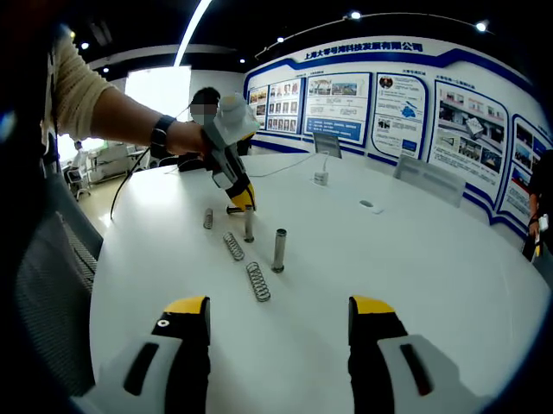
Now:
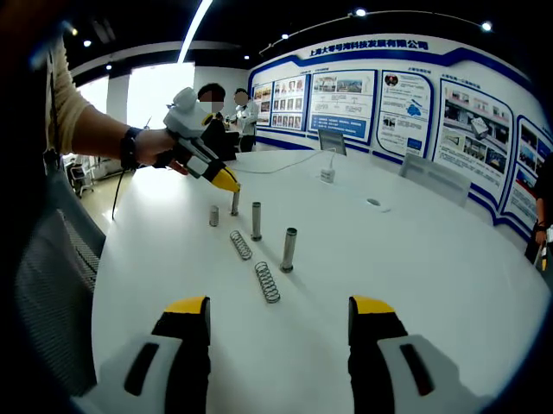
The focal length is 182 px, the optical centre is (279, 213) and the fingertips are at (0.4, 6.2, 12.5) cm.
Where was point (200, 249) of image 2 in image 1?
[195, 251]
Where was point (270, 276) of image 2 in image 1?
[261, 276]
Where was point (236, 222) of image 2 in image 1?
[229, 224]
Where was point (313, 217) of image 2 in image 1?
[307, 219]
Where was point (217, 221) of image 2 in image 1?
[211, 224]
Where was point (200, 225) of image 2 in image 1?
[195, 227]
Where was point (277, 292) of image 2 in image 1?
[268, 291]
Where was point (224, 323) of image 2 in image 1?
[221, 322]
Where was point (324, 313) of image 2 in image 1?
[315, 312]
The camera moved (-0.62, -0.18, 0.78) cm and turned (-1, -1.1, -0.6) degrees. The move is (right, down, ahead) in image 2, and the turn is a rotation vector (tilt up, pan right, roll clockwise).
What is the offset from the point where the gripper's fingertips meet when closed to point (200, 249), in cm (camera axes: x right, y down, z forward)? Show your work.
In image 1: (195, 251)
Lens distortion: small
With the camera's turn undone = (195, 251) rotated by (1, 1.1, 0.6) degrees = (199, 247)
Disparity in y = 247 − 249 = -2 px, too small to triangulate
Depth ≈ 23.4 cm
Right of the camera ≈ -11.1 cm
Down from the camera ≈ 5.1 cm
From the fingertips = (right, down, depth) − fingertips = (-11.1, 5.1, 23.4) − (0.4, 6.2, 12.5) = (-11.5, -1.1, 10.9) cm
If I closed now, would that point be between the fingertips? no
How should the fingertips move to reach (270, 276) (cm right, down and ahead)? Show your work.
In image 1: (261, 276)
Lens distortion: small
With the camera's turn undone = (261, 276) rotated by (1, 1.1, 0.6) degrees = (264, 272)
Disparity in x = 264 − 270 = -6 px, too small to triangulate
Depth ≈ 19.1 cm
Right of the camera ≈ -1.1 cm
Down from the camera ≈ 7.0 cm
From the fingertips = (right, down, depth) − fingertips = (-1.1, 7.0, 19.1) − (0.4, 6.2, 12.5) = (-1.5, 0.8, 6.6) cm
If I closed now, would that point be between the fingertips? no
